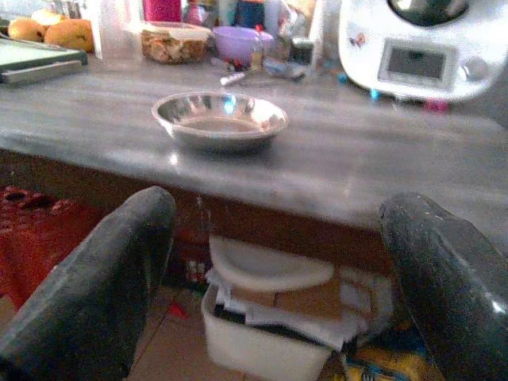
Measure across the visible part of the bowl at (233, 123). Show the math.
Actual span: about 13.0 cm
Opposite edges: (152, 112), (282, 130)
Span in pixels = sqrt((282 - 152)^2 + (130 - 112)^2) = 131 px
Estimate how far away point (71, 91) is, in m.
0.434
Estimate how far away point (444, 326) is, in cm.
6.8
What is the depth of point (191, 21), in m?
0.804
